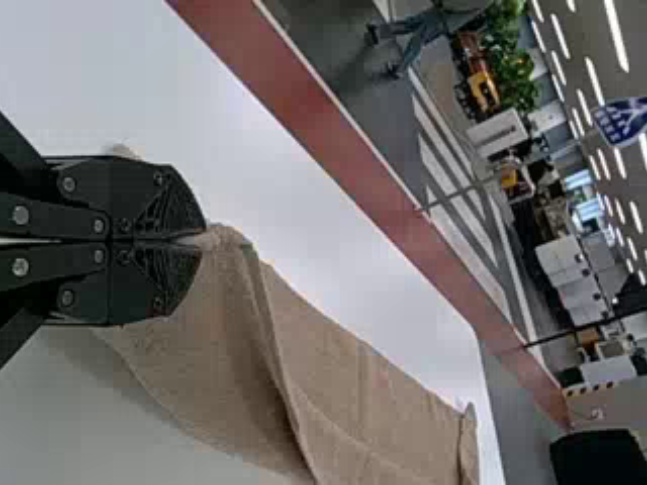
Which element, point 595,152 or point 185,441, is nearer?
point 185,441

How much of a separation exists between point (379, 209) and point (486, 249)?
3080mm

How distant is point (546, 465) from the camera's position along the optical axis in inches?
168.76

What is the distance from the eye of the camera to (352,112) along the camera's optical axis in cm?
350.2

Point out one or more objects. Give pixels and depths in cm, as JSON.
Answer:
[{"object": "towel", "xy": [324, 354], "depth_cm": 50.1}]

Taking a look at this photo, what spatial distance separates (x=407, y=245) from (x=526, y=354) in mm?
3155

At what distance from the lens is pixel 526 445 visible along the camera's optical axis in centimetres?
393.6

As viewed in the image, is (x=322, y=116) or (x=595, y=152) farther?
(x=595, y=152)

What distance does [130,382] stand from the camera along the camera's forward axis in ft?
1.046

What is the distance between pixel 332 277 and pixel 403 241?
274.2 centimetres

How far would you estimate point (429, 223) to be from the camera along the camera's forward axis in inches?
159.09

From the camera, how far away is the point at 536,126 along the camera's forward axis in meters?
7.574

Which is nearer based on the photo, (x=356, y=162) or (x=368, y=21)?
(x=356, y=162)

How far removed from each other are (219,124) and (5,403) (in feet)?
1.182

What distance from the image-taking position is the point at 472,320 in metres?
3.994

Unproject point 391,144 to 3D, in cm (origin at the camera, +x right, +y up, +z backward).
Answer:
(63.5, 91.2, -403.6)

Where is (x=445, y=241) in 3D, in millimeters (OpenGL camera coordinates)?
(1215, 11, -4272)

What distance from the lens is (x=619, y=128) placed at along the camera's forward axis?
295.9 centimetres
